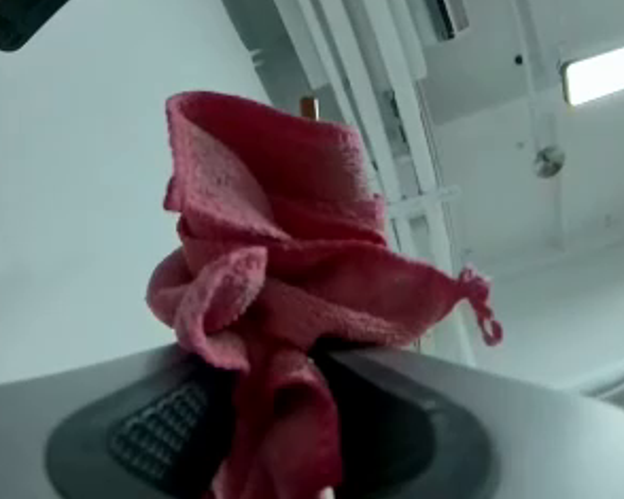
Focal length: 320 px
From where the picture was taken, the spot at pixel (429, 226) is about 1.534 m away.
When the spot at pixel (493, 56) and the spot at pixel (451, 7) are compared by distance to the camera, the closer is the spot at pixel (451, 7).
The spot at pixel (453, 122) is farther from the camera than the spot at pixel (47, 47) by 1.355 m.
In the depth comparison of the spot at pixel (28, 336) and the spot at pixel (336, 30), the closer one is the spot at pixel (28, 336).
